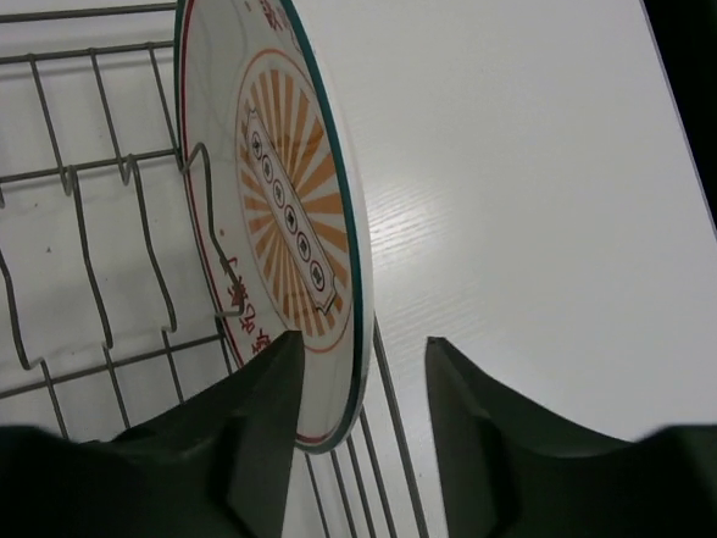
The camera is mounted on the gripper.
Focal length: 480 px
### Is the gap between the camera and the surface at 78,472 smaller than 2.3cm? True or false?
false

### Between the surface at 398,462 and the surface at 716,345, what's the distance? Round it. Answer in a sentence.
The distance from the surface at 398,462 to the surface at 716,345 is 30cm.

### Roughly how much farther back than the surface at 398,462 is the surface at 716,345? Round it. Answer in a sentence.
The surface at 716,345 is more remote from the camera than the surface at 398,462 by 8cm.

